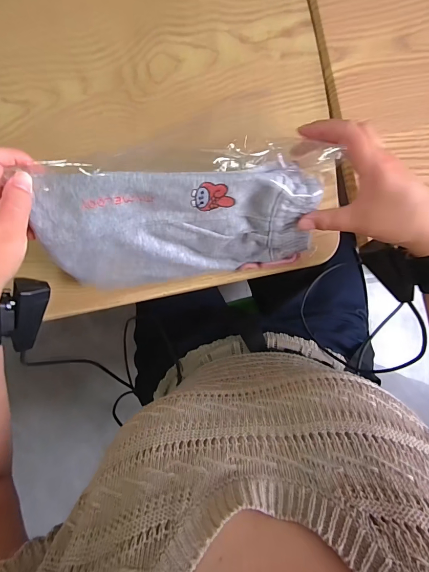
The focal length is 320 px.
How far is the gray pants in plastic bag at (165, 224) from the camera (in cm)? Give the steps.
Opposite edges: (29, 224), (323, 196)
Real size ≈ 28.3 cm
Size in the image = √((323 − 29)² + (224 − 196)²) = 295 px
Depth = focal length × real size ÷ size in the image = 320 × 28.3 ÷ 295 = 30.7 cm
